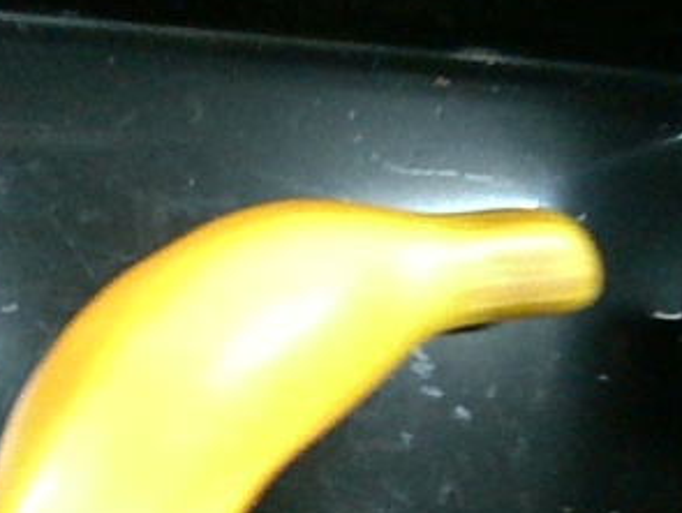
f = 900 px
<question>Of the two, the banana near <156, 486> and the spot at <165, 42>, which is closest to the camera?</question>
<answer>the banana near <156, 486></answer>
<question>Along the viewing direction, how far away is the spot at <627, 363>?</question>
<answer>6.7 inches</answer>
<question>Camera-wise, the spot at <54, 403> or the spot at <412, 132>, which is closer?</question>
<answer>the spot at <54, 403></answer>
<question>What distance separates the spot at <347, 5> from the camera?</question>
<answer>6.2 inches</answer>
<question>Work out how far the spot at <632, 146> is from the camera's viewpoint.</question>
<answer>6.9 inches</answer>
<question>How far is the banana near <156, 486> to the spot at <347, 5>?</question>
<answer>3.4 inches</answer>
